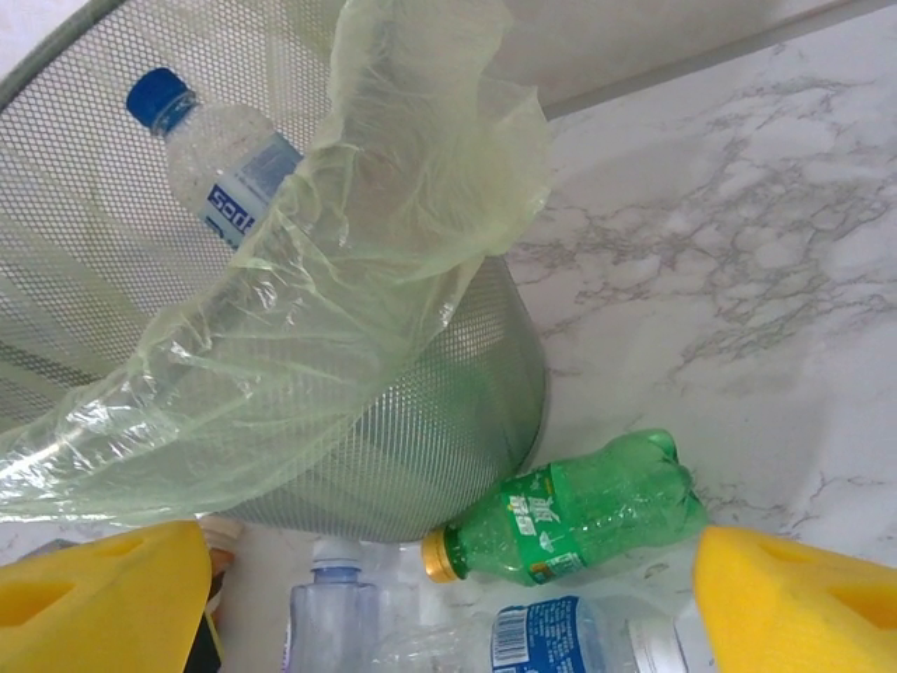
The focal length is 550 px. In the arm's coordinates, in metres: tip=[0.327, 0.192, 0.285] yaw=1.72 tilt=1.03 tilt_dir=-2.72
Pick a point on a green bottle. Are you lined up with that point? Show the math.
Green bottle: at (552, 522)
Going straight down, the gripper lands at: (640, 632)
Error right in the picture ≈ -0.035 m
Error up in the picture ≈ 0.053 m
Picture right, in the arm's axes = (cos(yaw), sin(yaw)) = (cos(1.72), sin(1.72)) = (-0.149, 0.989)
Picture up, in the arm's axes = (-sin(yaw), cos(yaw)) = (-0.989, -0.149)
Move = error right × picture right + error up × picture up = -0.035 × (-0.149, 0.989) + 0.053 × (-0.989, -0.149) = (-0.047, -0.043) m
New position = tip + move = (0.327, 0.192) + (-0.047, -0.043) = (0.280, 0.149) m
Distance to move = √((-0.047)² + (-0.043)²) = 0.064 m
Lined up (within 0.02 m)? 0.064 ≥ 0.02, so no
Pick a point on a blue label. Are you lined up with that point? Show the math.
Blue label: at (534, 638)
Going straight down, the gripper lands at: (640, 632)
Error right in the picture ≈ -0.049 m
Error up in the picture ≈ -0.003 m
Picture right, in the arm's axes = (cos(yaw), sin(yaw)) = (cos(1.72), sin(1.72)) = (-0.149, 0.989)
Picture up, in the arm's axes = (-sin(yaw), cos(yaw)) = (-0.989, -0.149)
Move = error right × picture right + error up × picture up = -0.049 × (-0.149, 0.989) + (-0.003) × (-0.989, -0.149) = (0.010, -0.048) m
New position = tip + move = (0.327, 0.192) + (0.010, -0.048) = (0.337, 0.144) m
Distance to move = √(0.010² + (-0.048)²) = 0.049 m
Lined up (within 0.02 m)? 0.049 ≥ 0.02, so no
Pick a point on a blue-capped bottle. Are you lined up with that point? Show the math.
Blue-capped bottle: at (229, 157)
Going straight down, the gripper lands at: (640, 632)
Error right in the picture ≈ -0.149 m
Error up in the picture ≈ 0.214 m
Picture right, in the arm's axes = (cos(yaw), sin(yaw)) = (cos(1.72), sin(1.72)) = (-0.149, 0.989)
Picture up, in the arm's axes = (-sin(yaw), cos(yaw)) = (-0.989, -0.149)
Move = error right × picture right + error up × picture up = -0.149 × (-0.149, 0.989) + 0.214 × (-0.989, -0.149) = (-0.189, -0.179) m
New position = tip + move = (0.327, 0.192) + (-0.189, -0.179) = (0.138, 0.013) m
Distance to move = √((-0.189)² + (-0.179)²) = 0.260 m
Lined up (within 0.02 m)? 0.260 ≥ 0.02, so no
